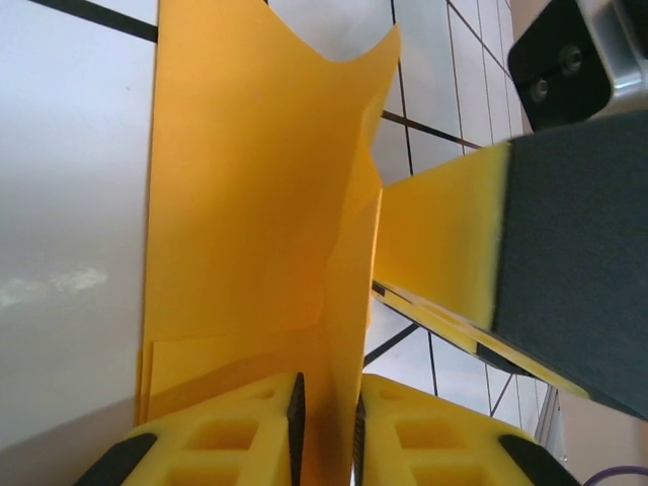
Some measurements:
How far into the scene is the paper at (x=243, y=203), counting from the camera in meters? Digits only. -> 0.11
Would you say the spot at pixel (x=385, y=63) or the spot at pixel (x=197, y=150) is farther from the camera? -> spot at pixel (x=385, y=63)
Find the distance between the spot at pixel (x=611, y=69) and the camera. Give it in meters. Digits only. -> 0.12
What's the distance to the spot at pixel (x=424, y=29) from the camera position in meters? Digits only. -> 0.24
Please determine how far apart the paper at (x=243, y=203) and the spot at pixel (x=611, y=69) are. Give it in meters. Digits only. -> 0.12
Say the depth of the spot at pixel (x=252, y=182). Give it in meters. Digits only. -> 0.11
